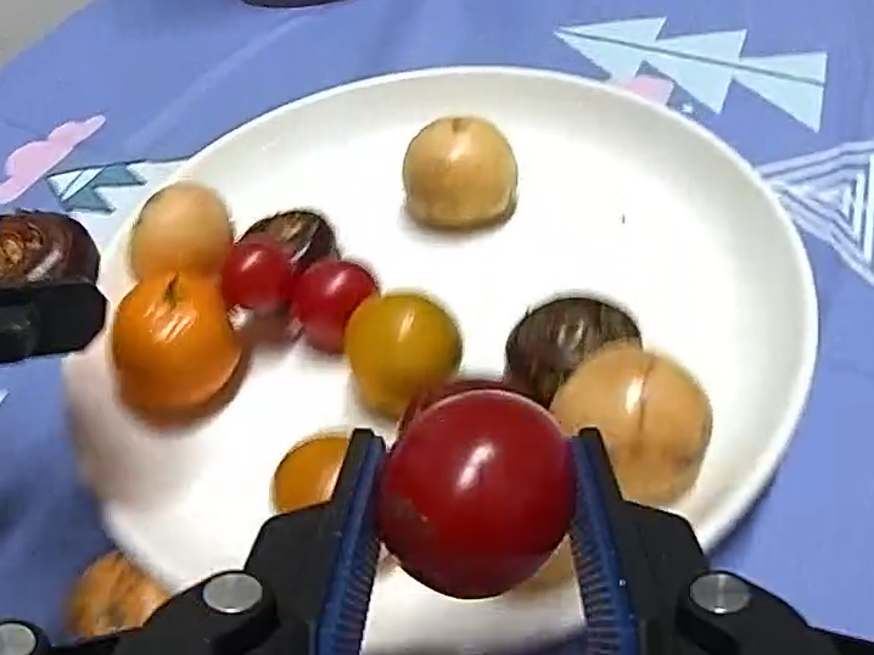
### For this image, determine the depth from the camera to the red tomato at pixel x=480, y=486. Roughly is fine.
roughly 10 cm

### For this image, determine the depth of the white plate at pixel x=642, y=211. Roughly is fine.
roughly 30 cm

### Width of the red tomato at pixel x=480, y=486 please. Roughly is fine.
roughly 3 cm

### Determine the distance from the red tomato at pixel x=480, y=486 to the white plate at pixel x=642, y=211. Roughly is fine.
roughly 21 cm

